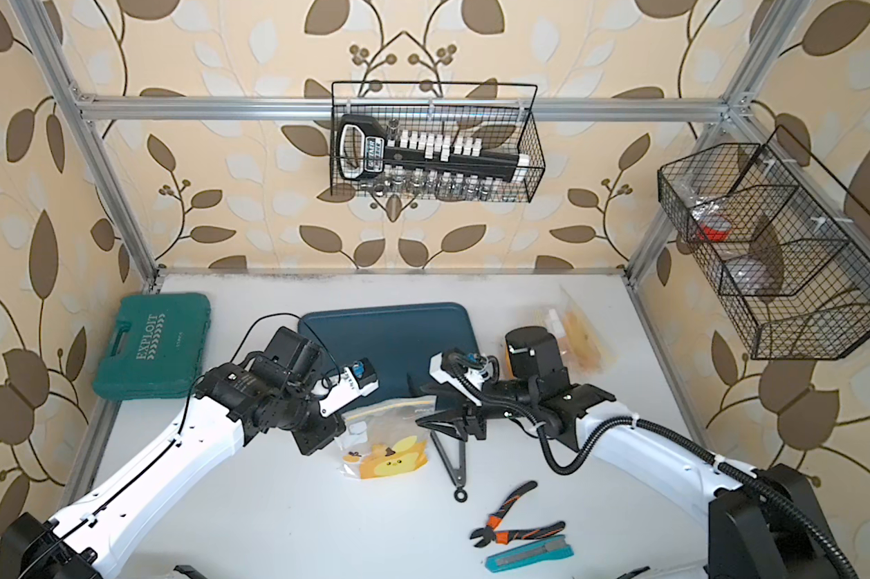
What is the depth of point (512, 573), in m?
0.813
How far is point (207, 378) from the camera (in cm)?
57.4
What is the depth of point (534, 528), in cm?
83.6
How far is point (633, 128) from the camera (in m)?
0.982
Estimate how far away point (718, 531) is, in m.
0.447
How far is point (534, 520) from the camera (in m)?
0.857
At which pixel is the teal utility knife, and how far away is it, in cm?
(559, 548), 81.4 cm
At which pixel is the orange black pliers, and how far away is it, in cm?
(492, 533), 83.7 cm
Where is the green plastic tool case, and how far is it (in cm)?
(155, 353), 102.2 cm
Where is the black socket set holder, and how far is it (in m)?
(365, 149), 0.860 m
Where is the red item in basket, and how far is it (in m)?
(717, 236), 0.833 m
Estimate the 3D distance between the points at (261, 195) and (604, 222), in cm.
77.1
